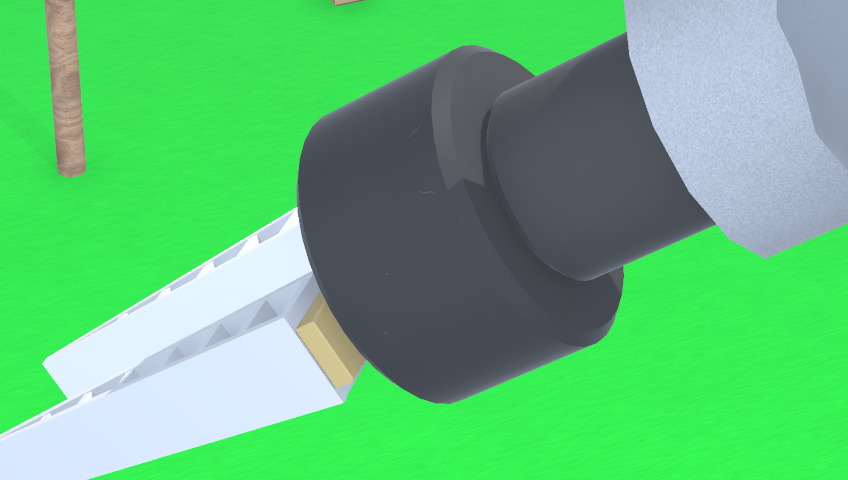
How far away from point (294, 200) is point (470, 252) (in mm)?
1777

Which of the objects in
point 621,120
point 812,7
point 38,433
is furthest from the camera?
point 38,433

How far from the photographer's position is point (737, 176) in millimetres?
555

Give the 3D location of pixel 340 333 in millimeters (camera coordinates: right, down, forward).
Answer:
(-21, 23, 606)

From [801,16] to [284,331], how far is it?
15.2 centimetres

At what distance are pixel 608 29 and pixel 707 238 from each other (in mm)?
423

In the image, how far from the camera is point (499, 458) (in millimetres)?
2021

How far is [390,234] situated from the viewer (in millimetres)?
591

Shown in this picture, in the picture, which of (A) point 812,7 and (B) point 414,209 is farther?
(B) point 414,209

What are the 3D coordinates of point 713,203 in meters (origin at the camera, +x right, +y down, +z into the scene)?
(0.066, -0.008, 0.562)

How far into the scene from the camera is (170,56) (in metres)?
2.592

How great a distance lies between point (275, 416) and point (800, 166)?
0.500 ft

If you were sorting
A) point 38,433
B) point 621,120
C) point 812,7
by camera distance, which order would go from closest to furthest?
point 812,7
point 621,120
point 38,433

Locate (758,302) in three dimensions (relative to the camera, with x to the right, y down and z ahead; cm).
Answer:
(30.3, 5.7, 221.9)

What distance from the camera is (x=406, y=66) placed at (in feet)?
8.470

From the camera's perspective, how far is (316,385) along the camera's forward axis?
0.607 metres

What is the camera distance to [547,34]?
8.683 ft

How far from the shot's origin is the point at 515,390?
82.70 inches

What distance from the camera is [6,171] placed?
2.391 metres

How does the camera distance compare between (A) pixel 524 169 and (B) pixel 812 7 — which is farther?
(A) pixel 524 169

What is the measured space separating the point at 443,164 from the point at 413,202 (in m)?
0.012

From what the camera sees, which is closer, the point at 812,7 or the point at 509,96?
the point at 812,7

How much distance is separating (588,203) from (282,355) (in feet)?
0.282
